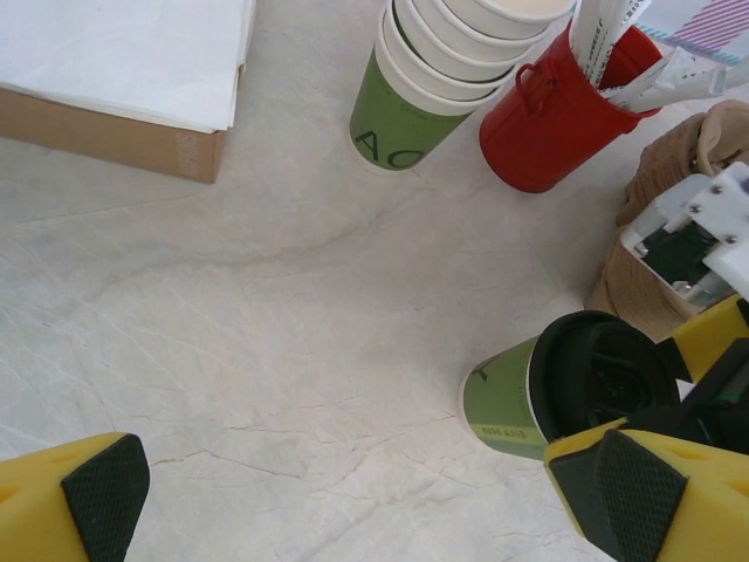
Would the test x < width / 2 evaluate to true for the red cup?
Options: yes | no
no
If the arm reached for the image centre instead of the red cup, which way would it be off from the red cup, left or right?
Options: right | left
left
Considering only the black lid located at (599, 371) and the red cup, is the red cup in the background or the foreground?
Options: the foreground | the background
the background
If the camera focused exactly on the black lid, would the red cup be blurred because it lies in front of the focus or behind the focus?
Options: behind the focus | in front of the focus
behind the focus
